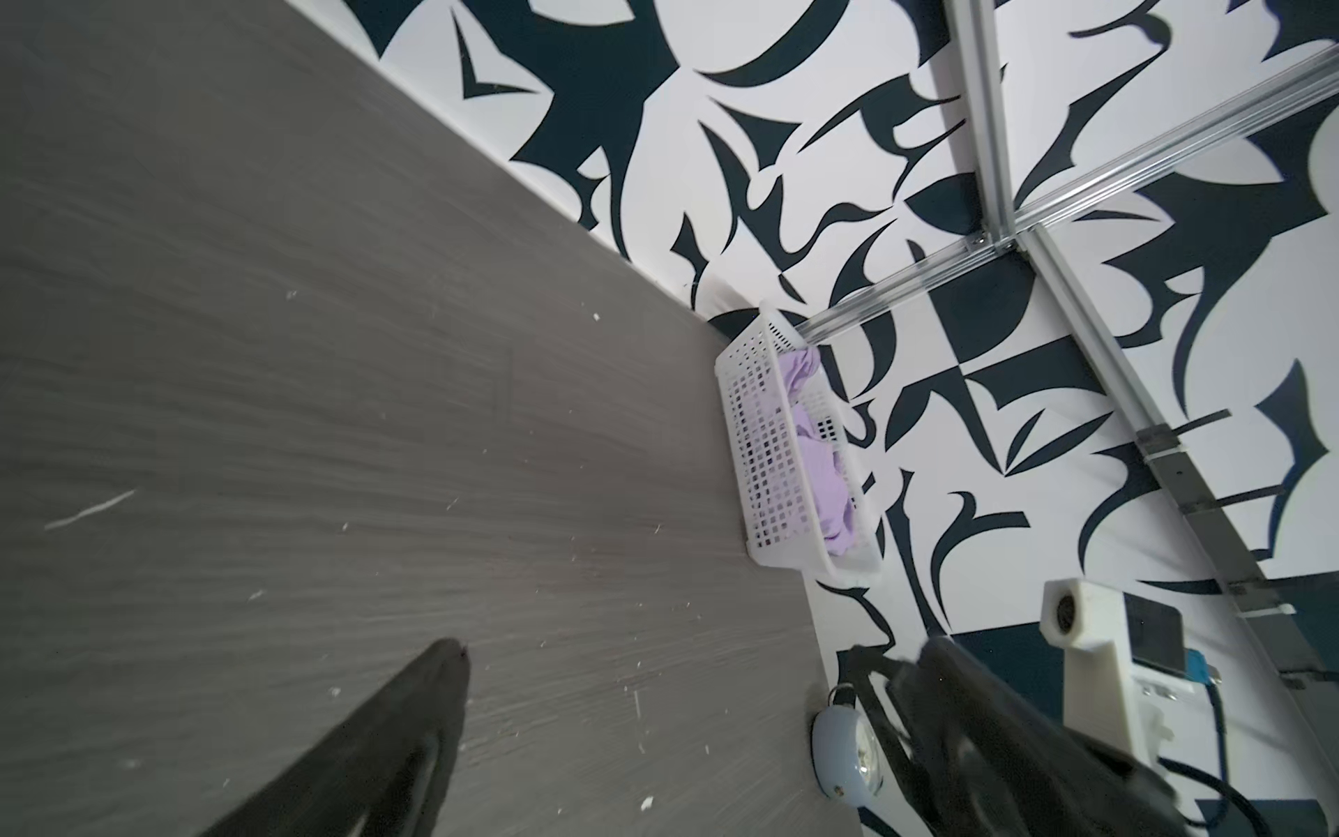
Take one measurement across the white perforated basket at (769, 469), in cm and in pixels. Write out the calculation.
Actual size ≈ 30.6 cm
Edge pixels: (751, 323), (820, 576)
Size in the image = √((820 − 751)² + (576 − 323)²) = 262 px
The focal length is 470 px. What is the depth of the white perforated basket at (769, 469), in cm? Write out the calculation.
Distance from the camera = focal length × actual size ÷ size in the image = 470 × 30.6 ÷ 262 = 54.9 cm
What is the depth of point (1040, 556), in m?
0.584
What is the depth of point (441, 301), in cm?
33.7
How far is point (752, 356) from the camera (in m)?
0.620
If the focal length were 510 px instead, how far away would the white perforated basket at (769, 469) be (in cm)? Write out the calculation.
Distance from the camera = focal length × actual size ÷ size in the image = 510 × 30.6 ÷ 262 = 59.6 cm
